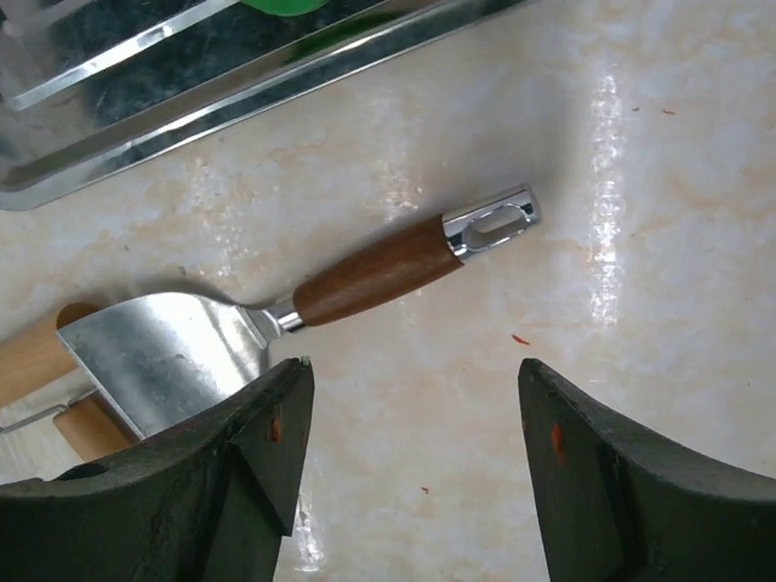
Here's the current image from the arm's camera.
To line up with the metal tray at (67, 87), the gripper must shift left.
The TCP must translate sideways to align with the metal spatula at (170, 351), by 12.2 cm to the left.
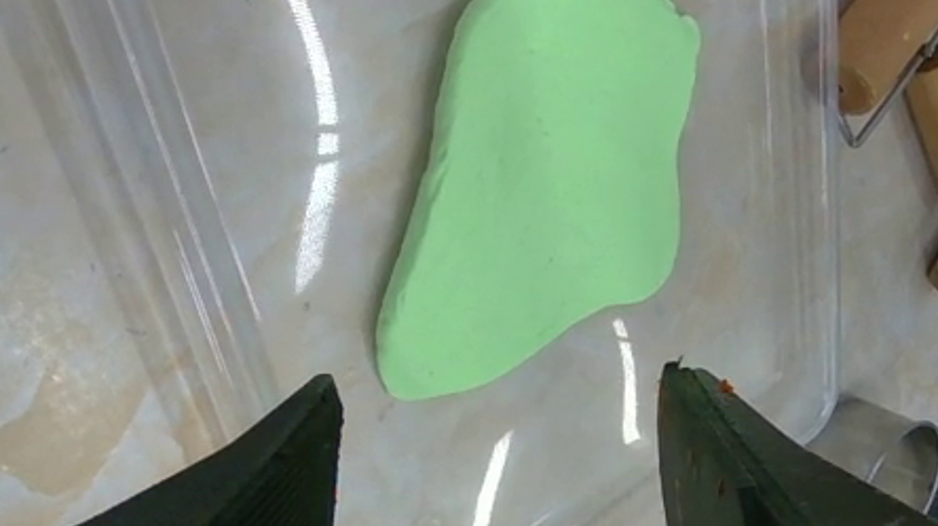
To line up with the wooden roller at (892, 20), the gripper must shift right.
